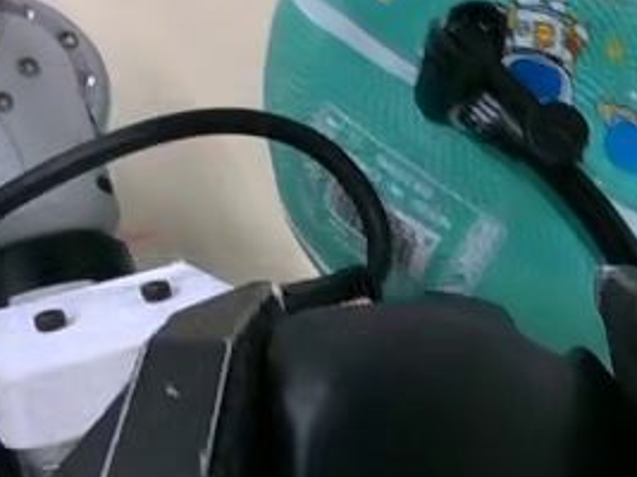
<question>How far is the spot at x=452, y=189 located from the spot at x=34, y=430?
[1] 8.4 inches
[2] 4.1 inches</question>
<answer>2</answer>
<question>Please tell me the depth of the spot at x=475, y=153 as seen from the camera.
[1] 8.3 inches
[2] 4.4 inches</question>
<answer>1</answer>
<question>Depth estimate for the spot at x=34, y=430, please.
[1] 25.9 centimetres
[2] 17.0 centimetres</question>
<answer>2</answer>
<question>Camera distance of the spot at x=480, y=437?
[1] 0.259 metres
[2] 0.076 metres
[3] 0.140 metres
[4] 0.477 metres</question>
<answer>2</answer>
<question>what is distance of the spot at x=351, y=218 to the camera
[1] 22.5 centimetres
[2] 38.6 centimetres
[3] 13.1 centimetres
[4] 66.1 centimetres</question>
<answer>1</answer>
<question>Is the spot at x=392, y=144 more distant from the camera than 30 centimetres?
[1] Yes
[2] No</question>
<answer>2</answer>
